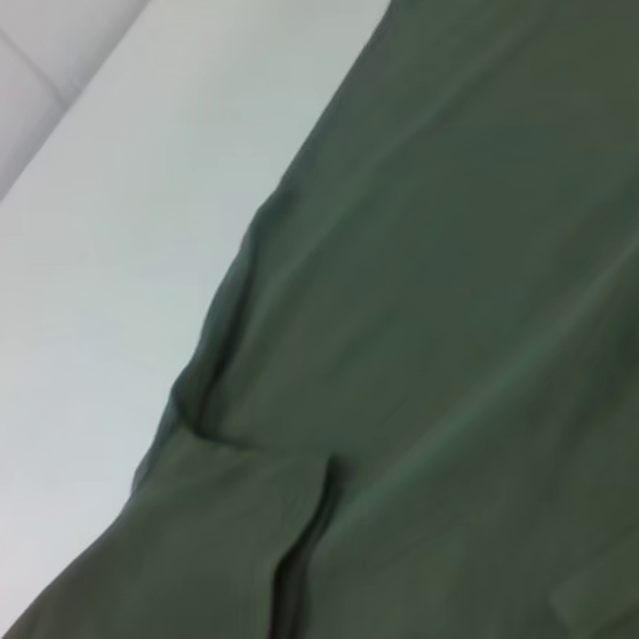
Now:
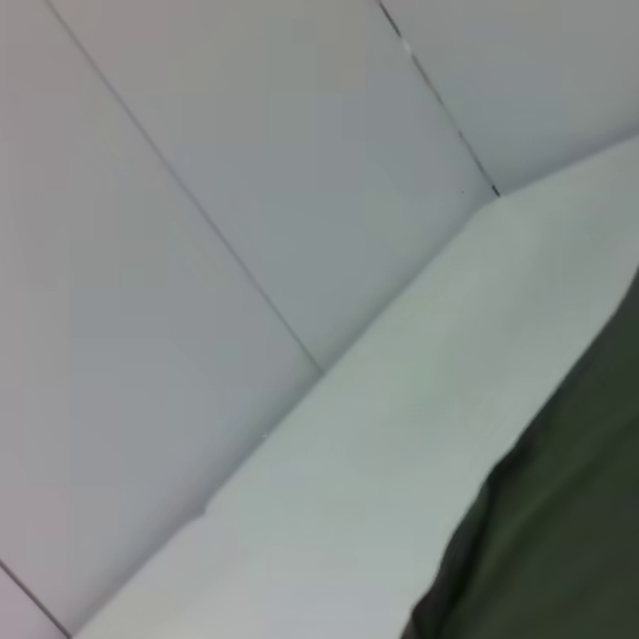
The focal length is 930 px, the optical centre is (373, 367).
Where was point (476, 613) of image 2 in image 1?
[242, 383]
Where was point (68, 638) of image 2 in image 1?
out of view
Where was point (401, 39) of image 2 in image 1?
out of view
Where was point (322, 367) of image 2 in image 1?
[65, 98]
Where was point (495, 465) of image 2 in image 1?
[259, 211]
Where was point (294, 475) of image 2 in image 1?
[44, 230]
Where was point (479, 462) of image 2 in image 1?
[243, 207]
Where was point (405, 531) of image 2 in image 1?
[167, 293]
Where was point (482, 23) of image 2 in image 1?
out of view
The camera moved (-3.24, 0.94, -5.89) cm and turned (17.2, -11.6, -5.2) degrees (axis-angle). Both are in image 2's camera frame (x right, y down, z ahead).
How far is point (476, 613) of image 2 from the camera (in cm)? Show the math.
In image 1: (242, 383)
Lens distortion: small
With the camera's turn undone = (242, 383) rotated by (-17.2, 11.6, 5.2) degrees = (416, 668)
Shift in x = 416 - 476 = -60 px
Pixels from centre = 416 - 373 = 43 px
Depth = (focal length * move right - pixels from centre * move ahead) / shift = (930 * (-3.24) - 43 * (-5.89)) / (-60) = (-3013.2 - (-253.27)) / (-60) = -2759.93 / (-60) = 46.0 cm
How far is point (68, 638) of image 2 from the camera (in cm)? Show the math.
In image 1: out of view, so can't triangulate
Depth: about 84.1 cm
